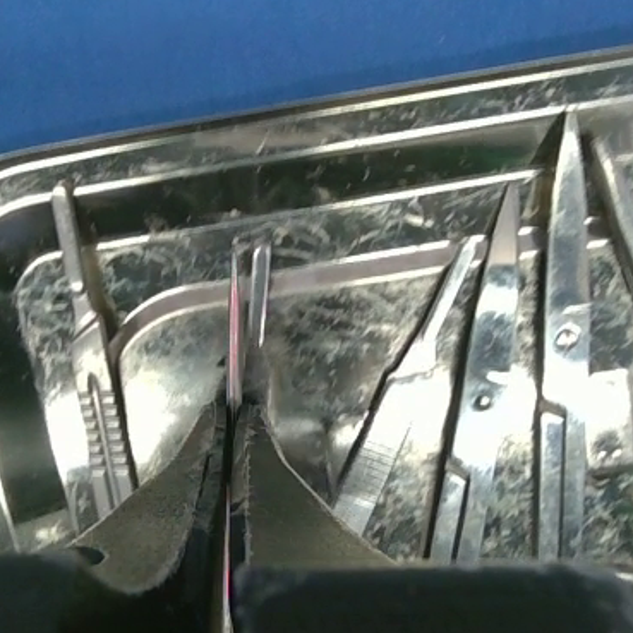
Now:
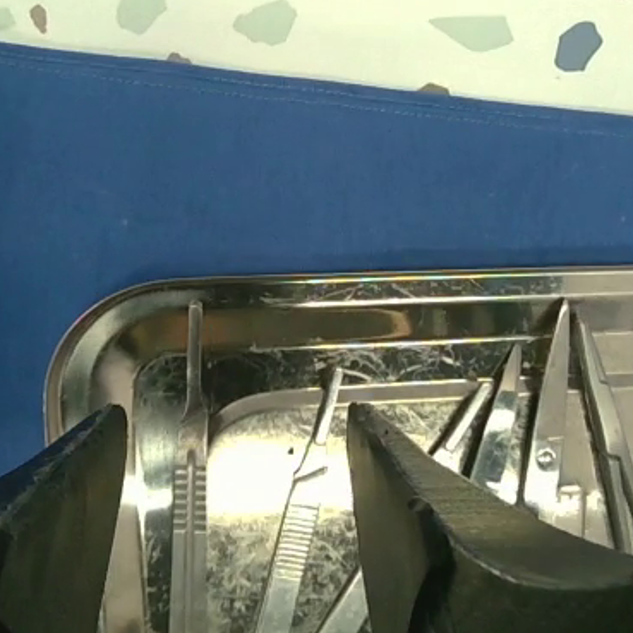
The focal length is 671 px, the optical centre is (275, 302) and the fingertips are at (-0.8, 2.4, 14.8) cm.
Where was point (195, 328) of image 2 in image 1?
[64, 218]
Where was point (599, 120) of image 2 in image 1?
out of view
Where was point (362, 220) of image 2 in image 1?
[263, 41]
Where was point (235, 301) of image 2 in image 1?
[111, 174]
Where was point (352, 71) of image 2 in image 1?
out of view
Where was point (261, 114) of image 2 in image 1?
out of view
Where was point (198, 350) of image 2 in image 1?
[73, 246]
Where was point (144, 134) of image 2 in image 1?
out of view
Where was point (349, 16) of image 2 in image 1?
out of view
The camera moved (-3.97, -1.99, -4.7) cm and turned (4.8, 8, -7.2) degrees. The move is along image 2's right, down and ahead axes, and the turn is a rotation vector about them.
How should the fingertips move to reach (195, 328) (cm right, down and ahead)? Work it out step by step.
Match in image 1: (64, 218)
Lens distortion: small
With the camera's turn undone = (64, 218) rotated by (-4.8, -8, 7.2) degrees = (-32, 239)
Disparity in x = -32 − 195 = -227 px
Pixels from centre = -32 − 275 = -307 px
Depth = (focal length × move right − pixels from centre × move ahead) ÷ disparity = (671 × (-3.97) − (-307) × (-4.7)) ÷ (-227) = (-2663.87 − 1442.9) ÷ (-227) = -4106.77 ÷ (-227) = 18.1 cm
Right of the camera = (x − centre x) × depth ÷ focal length = (195 − 275) × 18.1 ÷ 671 = -2.2 cm
Down from the camera = (y − centre y) × depth ÷ focal length = (328 − 302) × 18.1 ÷ 671 = 0.7 cm
Offset = (right, down, depth) − fingertips = (-2.2, 0.7, 18.1) − (-0.8, 2.4, 14.8) = (-1.4, -1.7, 3.3) cm
Between the fingers? no
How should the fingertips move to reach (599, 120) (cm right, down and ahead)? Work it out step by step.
Match in image 1: out of view, so can't triangulate
Depth ≈ 19.3 cm
Right of the camera = (x − centre x) × depth ÷ focal length = (599 − 275) × 19.3 ÷ 671 = 9.3 cm
Down from the camera = (y − centre y) × depth ÷ focal length = (120 − 302) × 19.3 ÷ 671 = -5.2 cm
Offset = (right, down, depth) − fingertips = (9.3, -5.2, 19.3) − (-0.8, 2.4, 14.8) = (10.1, -7.6, 4.5) cm
Between the fingers? no
